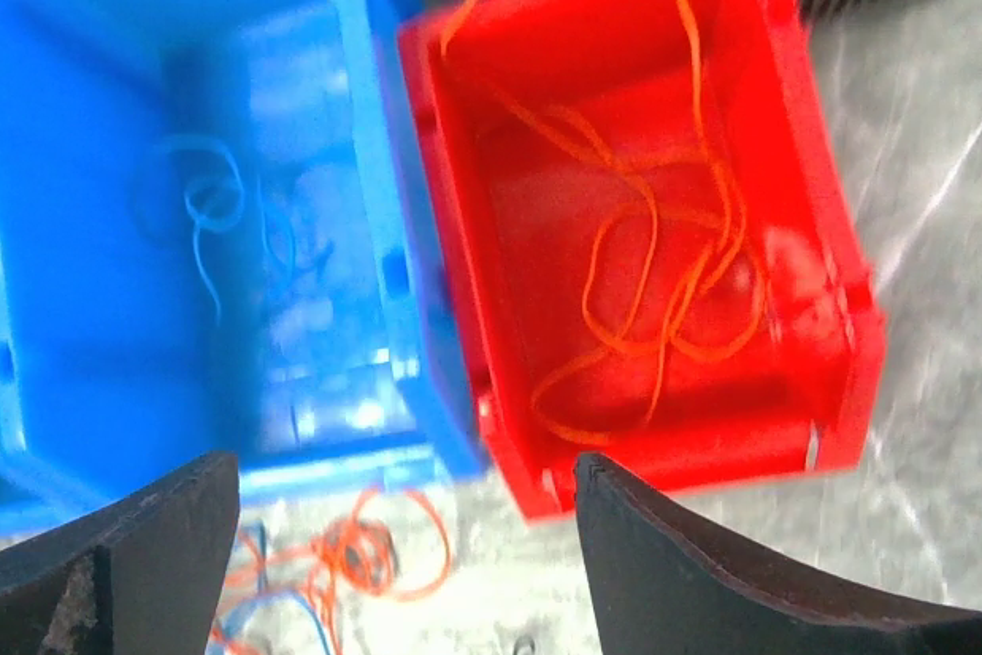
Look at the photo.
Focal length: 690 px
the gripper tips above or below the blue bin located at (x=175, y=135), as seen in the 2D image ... below
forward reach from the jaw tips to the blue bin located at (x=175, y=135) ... 22.9 centimetres
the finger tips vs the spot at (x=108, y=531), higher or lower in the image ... higher
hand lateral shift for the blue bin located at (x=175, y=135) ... 12.1 centimetres to the left
